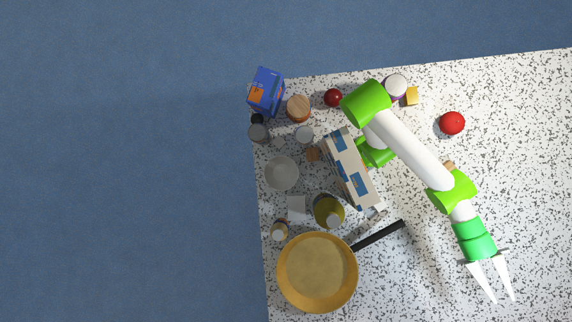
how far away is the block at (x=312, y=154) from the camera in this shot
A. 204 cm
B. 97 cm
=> B
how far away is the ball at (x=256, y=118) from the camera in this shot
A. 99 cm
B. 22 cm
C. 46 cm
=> A
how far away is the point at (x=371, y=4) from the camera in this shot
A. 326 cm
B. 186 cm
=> B
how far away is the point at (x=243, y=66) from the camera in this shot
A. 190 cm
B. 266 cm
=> A
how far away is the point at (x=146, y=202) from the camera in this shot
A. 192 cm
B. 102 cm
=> A
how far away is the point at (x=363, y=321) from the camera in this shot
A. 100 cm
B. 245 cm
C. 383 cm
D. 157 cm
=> A
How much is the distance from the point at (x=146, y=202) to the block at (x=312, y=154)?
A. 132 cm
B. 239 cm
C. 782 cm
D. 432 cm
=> A
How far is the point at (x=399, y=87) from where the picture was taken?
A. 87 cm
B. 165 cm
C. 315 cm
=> A
